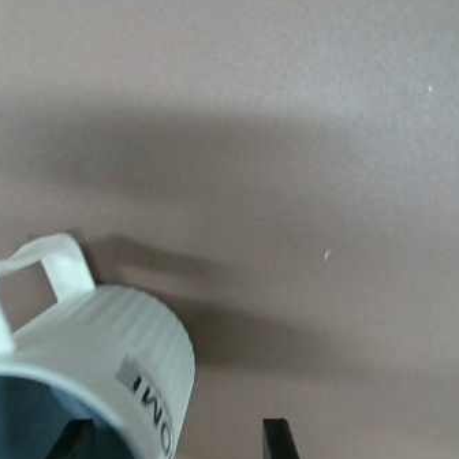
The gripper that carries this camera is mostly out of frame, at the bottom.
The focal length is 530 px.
Own-frame vertical fingertip shift toward the cup near (x=115, y=344):
up
the cup near (x=115, y=344) left-right offset relative to the gripper (inches; count right as positive):
-0.8
the cup near (x=115, y=344) along-axis offset from fingertips (inches):
0.6
